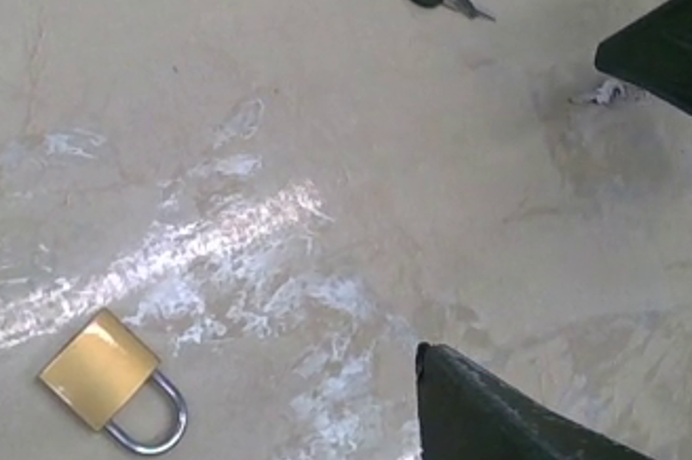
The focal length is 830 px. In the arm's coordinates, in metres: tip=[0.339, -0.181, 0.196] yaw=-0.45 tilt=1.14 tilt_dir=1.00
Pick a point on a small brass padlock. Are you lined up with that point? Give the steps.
Small brass padlock: pixel (98, 374)
Spot straight below the gripper: (89, 415)
Error right in the picture: about 0.003 m
Error up in the picture: about 0.015 m
Picture right, in the arm's axes = (cos(yaw), sin(yaw)) = (cos(-0.45), sin(-0.45)) = (0.900, -0.435)
Picture up, in the arm's axes = (-sin(yaw), cos(yaw)) = (0.435, 0.900)
Move = error right * picture right + error up * picture up = 0.003 * (0.900, -0.435) + 0.015 * (0.435, 0.900) = (0.009, 0.012) m
Goal = tip + move = (0.339, -0.181) + (0.009, 0.012) = (0.348, -0.169) m
Distance to move = sqrt(0.009^2 + 0.012^2) = 0.015 m
Lined up (within 0.02 m)? 0.015 < 0.02, so yes
